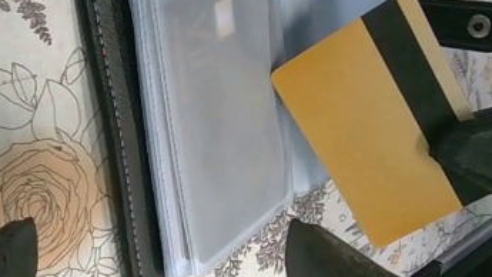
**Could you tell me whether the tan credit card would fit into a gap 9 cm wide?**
Yes.

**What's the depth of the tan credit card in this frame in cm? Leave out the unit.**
21.3

